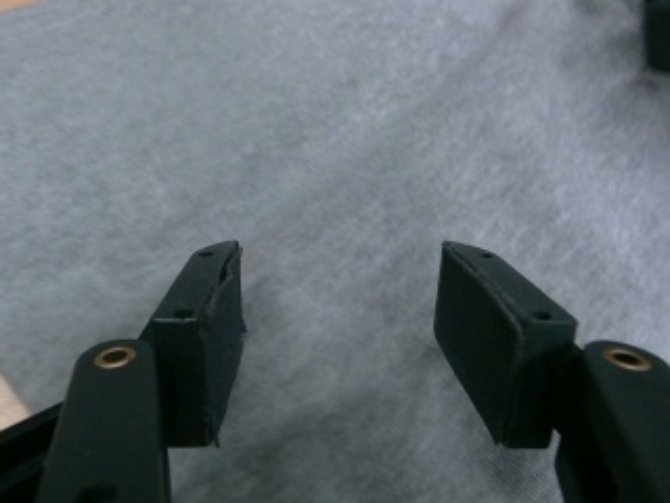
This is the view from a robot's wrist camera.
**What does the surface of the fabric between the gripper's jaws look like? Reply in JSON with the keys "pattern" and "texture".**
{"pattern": "mottled", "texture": "soft and slightly fuzzy"}

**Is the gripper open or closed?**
The gripper is open, with a clear gap between its two fingers.

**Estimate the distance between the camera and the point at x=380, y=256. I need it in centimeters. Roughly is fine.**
12

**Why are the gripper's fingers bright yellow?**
The gripper's fingers aren't yellow; they are black.

